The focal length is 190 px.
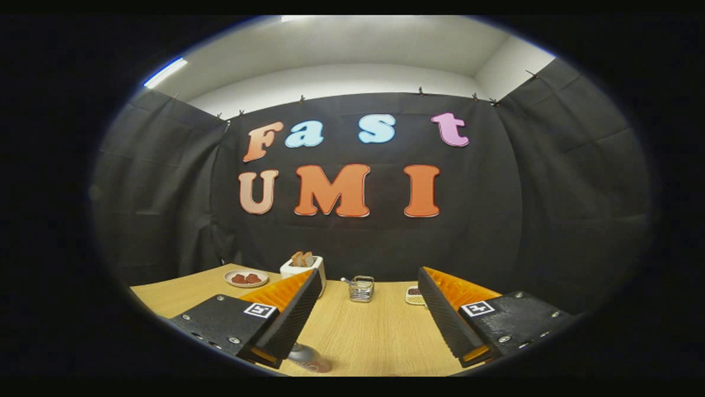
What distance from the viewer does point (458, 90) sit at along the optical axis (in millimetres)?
1417

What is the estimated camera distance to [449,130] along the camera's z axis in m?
0.84

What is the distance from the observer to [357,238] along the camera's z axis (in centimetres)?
87.8

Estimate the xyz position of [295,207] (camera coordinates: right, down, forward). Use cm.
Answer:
(-29.2, 4.8, 95.5)

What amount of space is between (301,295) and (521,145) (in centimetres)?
114.8

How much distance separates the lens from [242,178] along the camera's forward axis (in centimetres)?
104.6

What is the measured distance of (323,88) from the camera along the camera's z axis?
1465 millimetres

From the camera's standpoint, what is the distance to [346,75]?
147.7cm

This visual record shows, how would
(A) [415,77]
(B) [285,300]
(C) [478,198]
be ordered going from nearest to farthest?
(B) [285,300] < (C) [478,198] < (A) [415,77]

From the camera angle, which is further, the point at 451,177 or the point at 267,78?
the point at 267,78

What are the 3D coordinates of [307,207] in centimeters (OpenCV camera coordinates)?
(-22.3, 4.8, 94.0)

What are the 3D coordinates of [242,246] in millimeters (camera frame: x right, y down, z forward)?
(-677, 328, 1012)

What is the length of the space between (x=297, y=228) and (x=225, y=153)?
0.77 meters

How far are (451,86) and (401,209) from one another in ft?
5.39

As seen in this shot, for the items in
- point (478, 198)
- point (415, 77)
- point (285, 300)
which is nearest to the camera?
point (285, 300)

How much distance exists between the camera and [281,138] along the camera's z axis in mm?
1014

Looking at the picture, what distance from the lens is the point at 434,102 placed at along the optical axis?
86.6cm

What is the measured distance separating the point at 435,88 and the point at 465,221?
4.888 feet

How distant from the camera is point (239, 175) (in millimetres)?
1053

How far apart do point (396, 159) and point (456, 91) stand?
1394mm

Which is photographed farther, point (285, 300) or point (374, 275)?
point (374, 275)

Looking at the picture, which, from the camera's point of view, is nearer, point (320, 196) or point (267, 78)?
point (320, 196)

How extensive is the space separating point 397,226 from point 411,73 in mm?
1723
